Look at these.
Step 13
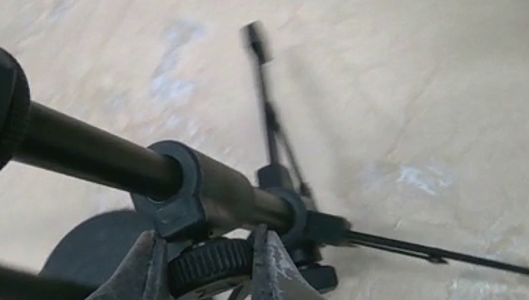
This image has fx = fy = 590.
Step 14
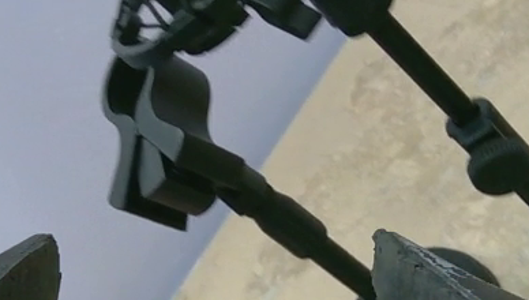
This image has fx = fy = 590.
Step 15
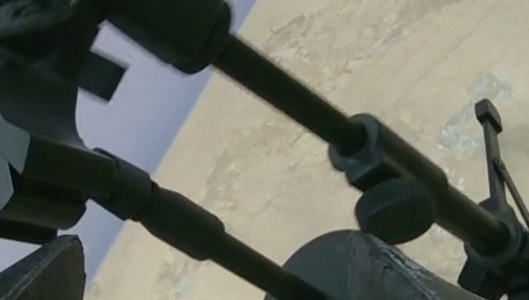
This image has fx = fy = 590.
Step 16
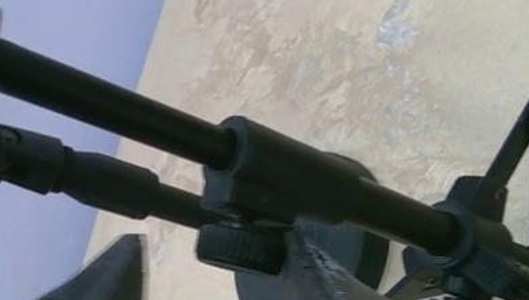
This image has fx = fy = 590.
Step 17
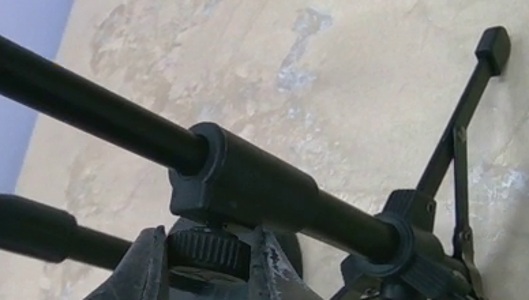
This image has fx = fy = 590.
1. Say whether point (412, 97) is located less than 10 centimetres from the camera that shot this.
nope
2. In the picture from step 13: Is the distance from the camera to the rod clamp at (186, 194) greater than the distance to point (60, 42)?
nope
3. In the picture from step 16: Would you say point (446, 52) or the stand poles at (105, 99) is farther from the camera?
point (446, 52)
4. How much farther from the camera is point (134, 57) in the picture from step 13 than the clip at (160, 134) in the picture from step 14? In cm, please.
11.3 centimetres
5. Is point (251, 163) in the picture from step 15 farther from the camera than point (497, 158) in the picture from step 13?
yep
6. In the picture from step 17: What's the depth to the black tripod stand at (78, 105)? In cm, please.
about 12.8 centimetres
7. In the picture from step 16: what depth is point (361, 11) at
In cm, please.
about 37.5 centimetres
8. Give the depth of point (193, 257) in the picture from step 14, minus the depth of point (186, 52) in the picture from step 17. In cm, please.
27.6 centimetres
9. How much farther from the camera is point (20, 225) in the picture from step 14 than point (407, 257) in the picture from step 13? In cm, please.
36.5 centimetres
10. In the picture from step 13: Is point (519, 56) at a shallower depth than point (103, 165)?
nope
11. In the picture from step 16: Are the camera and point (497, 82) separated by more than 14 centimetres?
yep
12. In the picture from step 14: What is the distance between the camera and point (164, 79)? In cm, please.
about 28.6 centimetres
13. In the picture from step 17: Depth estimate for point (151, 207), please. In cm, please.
about 41.5 centimetres
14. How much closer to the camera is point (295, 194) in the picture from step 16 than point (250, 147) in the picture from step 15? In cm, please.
38.3 centimetres
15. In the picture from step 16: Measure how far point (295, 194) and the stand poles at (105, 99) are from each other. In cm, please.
about 5.4 centimetres
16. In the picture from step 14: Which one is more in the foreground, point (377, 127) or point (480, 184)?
point (480, 184)
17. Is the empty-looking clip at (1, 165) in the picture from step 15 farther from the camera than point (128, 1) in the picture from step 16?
nope
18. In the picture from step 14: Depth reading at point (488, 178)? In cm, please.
about 22.1 centimetres
